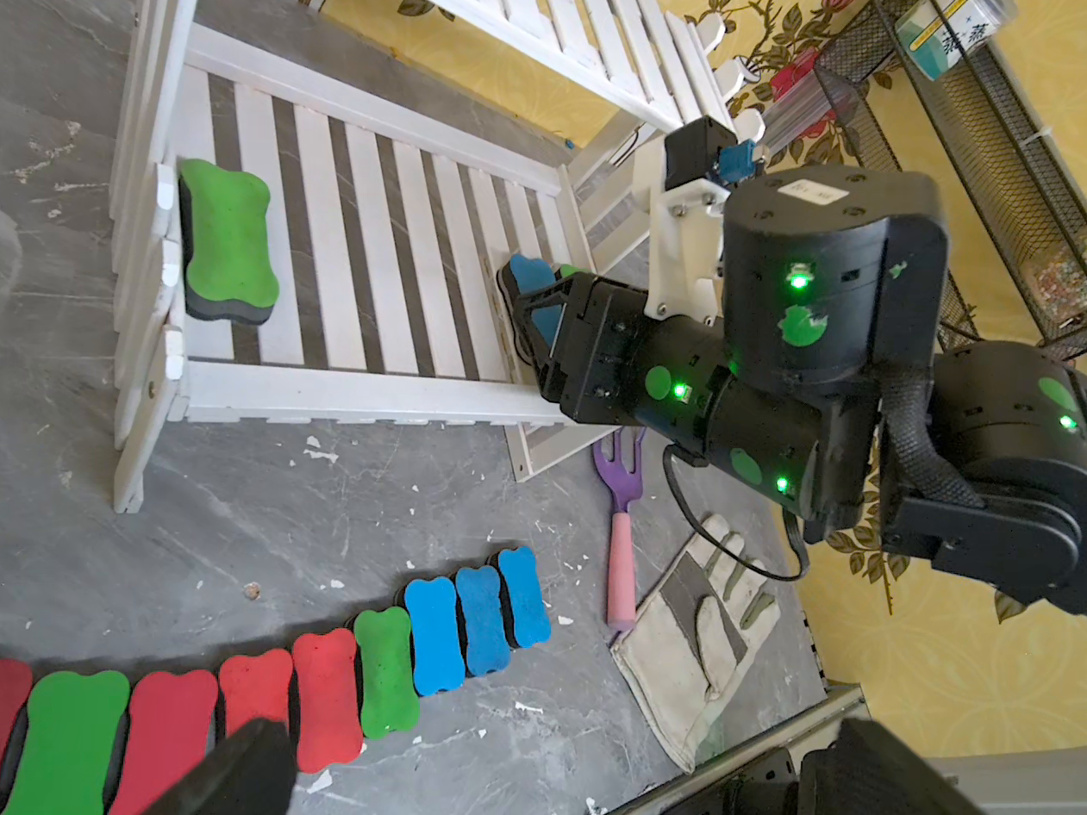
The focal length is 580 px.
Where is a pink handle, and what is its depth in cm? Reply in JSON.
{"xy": [621, 557], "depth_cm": 54.5}
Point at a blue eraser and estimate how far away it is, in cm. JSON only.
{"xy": [431, 597], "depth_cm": 40.8}
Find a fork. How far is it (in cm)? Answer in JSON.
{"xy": [621, 475], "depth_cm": 60.2}
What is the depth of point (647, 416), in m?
0.289
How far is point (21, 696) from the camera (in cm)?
26.9
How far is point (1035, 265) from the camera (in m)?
0.547
